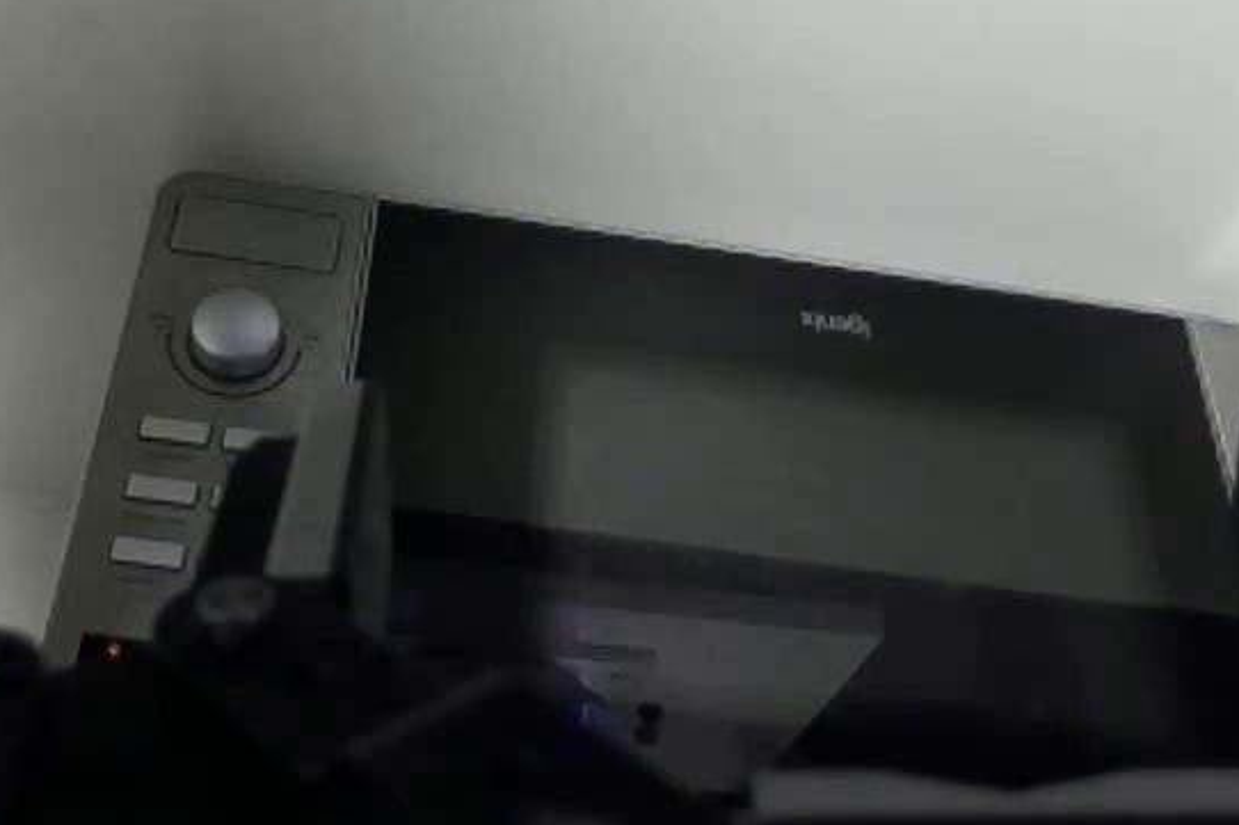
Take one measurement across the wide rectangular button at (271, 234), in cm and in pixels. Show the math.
Physical size: about 5.9 cm
Opposite edges: (174, 220), (337, 245)
Apparent size = sqrt((337 - 174)^2 + (245 - 220)^2) = 165 px
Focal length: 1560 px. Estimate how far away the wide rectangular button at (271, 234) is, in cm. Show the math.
Distance from the camera = focal length * physical size / apparent size = 1560 * 5.9 / 165 = 55.8 cm
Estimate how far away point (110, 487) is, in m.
0.495
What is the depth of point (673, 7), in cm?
51.4
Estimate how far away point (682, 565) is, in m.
0.513
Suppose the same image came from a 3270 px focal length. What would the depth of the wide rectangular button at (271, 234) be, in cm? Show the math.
Distance from the camera = focal length * physical size / apparent size = 3270 * 5.9 / 165 = 116.9 cm
